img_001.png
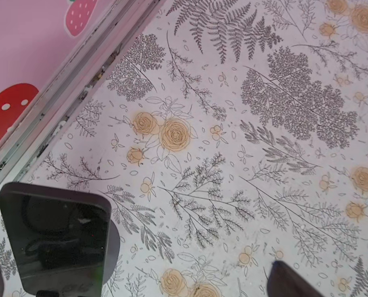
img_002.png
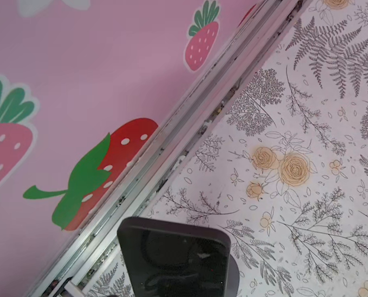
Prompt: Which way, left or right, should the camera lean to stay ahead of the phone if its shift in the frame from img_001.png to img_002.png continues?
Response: right

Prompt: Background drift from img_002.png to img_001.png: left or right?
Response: left

